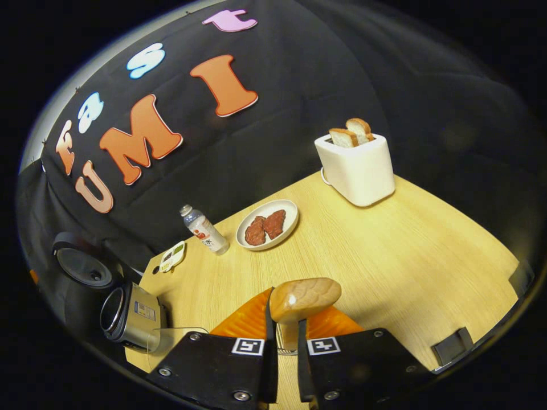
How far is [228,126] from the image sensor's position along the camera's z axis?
593 mm

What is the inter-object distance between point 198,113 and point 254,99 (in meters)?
0.21

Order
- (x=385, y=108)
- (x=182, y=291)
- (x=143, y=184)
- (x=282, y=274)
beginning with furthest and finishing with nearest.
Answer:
(x=143, y=184), (x=385, y=108), (x=182, y=291), (x=282, y=274)

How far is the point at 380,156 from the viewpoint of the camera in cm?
31.3

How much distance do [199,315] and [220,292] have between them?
3.61 inches

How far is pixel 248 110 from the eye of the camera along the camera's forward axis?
1.872 feet

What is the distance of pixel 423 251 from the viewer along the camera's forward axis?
225 mm

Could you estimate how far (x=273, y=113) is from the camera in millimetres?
589

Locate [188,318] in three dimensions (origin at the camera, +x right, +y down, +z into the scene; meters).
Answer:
(-0.220, 0.320, 0.338)

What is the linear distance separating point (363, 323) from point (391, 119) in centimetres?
78.2

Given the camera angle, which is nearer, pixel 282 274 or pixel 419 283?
pixel 419 283

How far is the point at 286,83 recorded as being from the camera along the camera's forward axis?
52.6 centimetres

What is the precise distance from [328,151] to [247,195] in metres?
0.43

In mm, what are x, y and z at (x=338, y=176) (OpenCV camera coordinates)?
(157, -80, 417)

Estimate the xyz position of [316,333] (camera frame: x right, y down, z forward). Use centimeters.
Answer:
(2.2, 8.0, 7.4)

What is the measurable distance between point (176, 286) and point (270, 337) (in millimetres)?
557

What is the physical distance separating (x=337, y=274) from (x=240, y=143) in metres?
0.58

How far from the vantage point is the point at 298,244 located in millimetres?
411

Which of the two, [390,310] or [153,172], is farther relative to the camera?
[153,172]

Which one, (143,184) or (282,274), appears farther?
(143,184)

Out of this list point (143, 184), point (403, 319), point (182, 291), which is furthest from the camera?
point (143, 184)

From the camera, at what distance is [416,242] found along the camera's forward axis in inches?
9.76

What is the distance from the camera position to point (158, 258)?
72.5 centimetres
